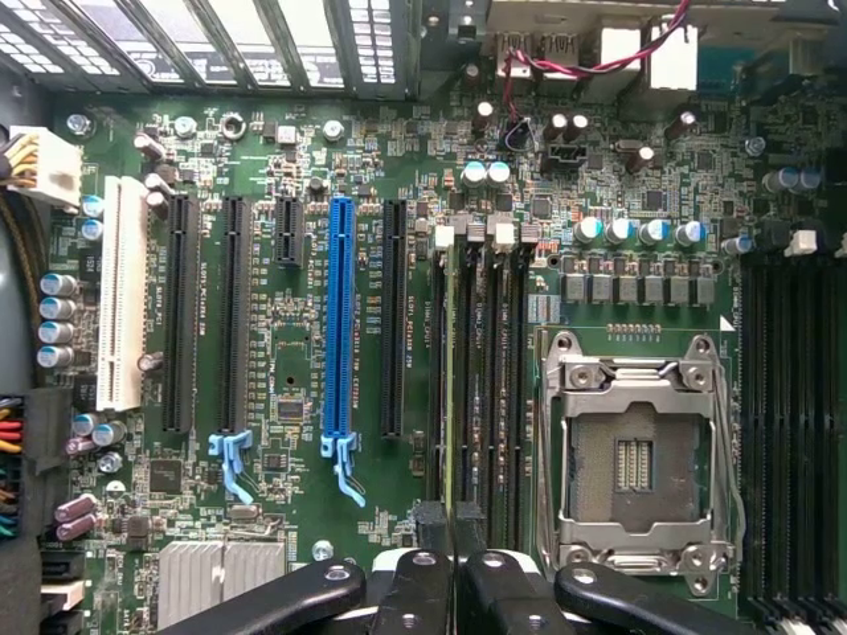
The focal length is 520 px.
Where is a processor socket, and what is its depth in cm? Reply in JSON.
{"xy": [634, 458], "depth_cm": 20.6}
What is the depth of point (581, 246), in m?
0.21
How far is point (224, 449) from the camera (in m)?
0.19
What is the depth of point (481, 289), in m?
0.21
